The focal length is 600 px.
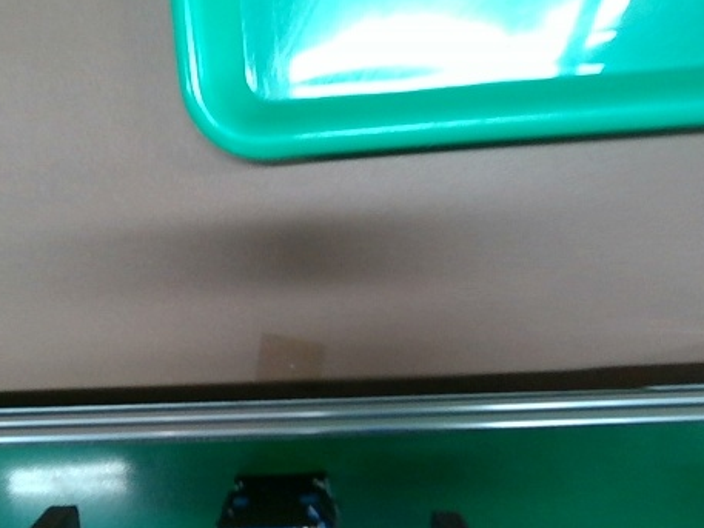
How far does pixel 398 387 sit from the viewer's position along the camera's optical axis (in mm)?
260

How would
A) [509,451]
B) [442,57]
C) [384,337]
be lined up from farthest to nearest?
[384,337] → [442,57] → [509,451]

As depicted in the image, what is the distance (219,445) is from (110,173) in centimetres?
12.8

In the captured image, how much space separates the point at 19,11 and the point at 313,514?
0.227 meters

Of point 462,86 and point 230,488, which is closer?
point 230,488

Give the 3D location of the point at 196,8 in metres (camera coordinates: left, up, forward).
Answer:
(0.056, 0.092, 0.216)

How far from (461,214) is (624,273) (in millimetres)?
69

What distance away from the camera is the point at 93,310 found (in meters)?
0.259

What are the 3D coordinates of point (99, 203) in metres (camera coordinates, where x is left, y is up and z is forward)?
(0.109, 0.026, 0.251)

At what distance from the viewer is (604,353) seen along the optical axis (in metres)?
0.254

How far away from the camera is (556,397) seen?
0.203 metres

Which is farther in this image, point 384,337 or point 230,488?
point 384,337

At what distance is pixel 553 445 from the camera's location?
189 mm

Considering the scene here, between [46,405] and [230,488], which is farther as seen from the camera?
[46,405]

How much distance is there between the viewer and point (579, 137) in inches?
9.44

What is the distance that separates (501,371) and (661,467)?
3.07 inches

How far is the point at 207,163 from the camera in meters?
0.246

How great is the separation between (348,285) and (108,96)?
0.416 ft

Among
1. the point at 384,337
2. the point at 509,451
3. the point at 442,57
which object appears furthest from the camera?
the point at 384,337

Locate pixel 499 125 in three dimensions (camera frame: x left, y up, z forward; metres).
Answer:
(-0.052, 0.049, 0.220)

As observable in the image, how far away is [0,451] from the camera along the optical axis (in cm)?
19.8

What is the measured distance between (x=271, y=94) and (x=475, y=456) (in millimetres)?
154

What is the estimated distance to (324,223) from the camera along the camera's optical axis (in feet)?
0.818
